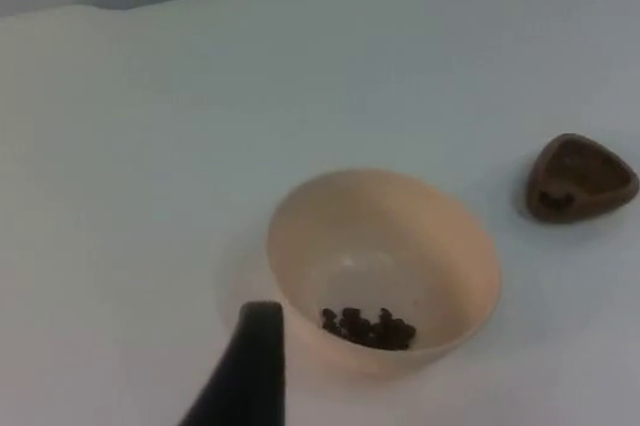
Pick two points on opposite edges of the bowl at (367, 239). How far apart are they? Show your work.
True span ≈ 14.0 cm
Edges: (352, 170), (418, 367)
Span in the image = √((418 - 352)² + (367 - 170)²) = 208 px
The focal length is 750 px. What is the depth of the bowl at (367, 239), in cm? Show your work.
Depth = focal length × true span / span in the image = 750 × 14.0 / 208 = 50.5 cm
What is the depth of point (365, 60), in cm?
72.6
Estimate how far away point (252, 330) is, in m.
0.105
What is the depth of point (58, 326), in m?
0.496
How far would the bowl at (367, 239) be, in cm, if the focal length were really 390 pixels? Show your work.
Depth = focal length × true span / span in the image = 390 × 14.0 / 208 = 26.2 cm
